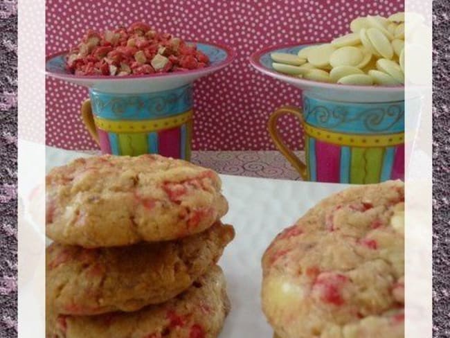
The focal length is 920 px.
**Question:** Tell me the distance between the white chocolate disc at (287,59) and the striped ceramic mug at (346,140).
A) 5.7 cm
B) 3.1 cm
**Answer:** A

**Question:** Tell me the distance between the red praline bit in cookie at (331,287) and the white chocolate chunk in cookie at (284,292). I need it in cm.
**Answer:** 1.8 cm

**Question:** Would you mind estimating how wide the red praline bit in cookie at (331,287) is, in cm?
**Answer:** 1.2 cm

